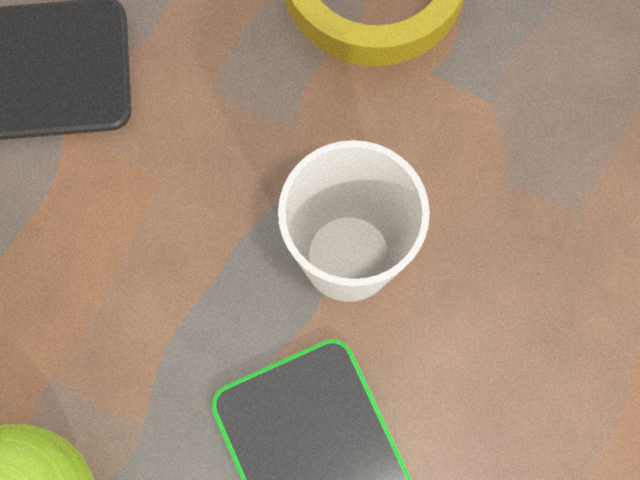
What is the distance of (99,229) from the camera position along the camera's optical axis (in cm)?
57.9

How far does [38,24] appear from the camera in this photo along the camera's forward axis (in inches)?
23.56

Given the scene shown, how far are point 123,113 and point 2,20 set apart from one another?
8.6cm

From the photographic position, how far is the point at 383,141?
59.1 cm

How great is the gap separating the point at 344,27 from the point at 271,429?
8.30 inches

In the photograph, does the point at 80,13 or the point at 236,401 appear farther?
the point at 80,13

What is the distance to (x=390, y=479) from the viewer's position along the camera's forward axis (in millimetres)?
539

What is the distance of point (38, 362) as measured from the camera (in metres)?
0.561

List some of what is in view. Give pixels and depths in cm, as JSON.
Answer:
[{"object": "cup", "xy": [353, 217], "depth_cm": 57.6}]

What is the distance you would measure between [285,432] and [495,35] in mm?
243

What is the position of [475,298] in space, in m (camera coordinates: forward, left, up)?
(0.570, -0.080, -0.030)

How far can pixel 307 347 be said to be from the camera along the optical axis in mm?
563

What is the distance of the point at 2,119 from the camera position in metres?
0.585

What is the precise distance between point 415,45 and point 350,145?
112mm

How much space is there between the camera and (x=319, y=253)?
57.1 centimetres

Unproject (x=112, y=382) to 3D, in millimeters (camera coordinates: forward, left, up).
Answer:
(559, 105, -72)

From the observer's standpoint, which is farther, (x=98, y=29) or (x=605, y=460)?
(x=98, y=29)
